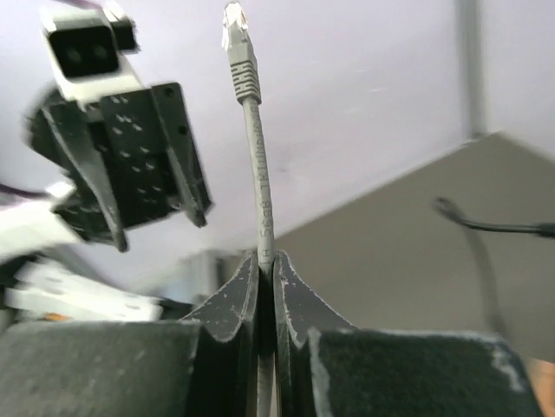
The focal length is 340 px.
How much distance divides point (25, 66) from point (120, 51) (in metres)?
0.476

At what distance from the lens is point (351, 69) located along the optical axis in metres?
0.711

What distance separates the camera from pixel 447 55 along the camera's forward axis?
73.0 centimetres

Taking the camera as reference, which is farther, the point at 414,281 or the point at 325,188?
the point at 325,188

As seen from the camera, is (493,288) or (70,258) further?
(70,258)

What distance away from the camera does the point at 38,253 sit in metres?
0.508

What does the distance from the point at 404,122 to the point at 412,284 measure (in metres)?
0.409

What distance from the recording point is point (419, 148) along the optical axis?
85.0 cm

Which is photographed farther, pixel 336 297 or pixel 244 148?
pixel 244 148

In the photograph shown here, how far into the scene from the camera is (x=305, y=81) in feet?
2.316

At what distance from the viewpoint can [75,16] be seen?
0.226 meters

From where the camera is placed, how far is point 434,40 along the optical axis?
27.85 inches

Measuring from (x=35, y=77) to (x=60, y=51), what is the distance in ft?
1.578

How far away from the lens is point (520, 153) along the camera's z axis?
0.707m

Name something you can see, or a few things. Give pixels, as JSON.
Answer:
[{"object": "grey cable", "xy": [261, 174]}]

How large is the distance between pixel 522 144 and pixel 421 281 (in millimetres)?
413

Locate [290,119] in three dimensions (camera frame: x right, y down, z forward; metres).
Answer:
(0.028, -0.202, 0.747)

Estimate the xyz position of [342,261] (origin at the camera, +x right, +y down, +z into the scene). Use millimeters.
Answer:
(130, 100, 676)
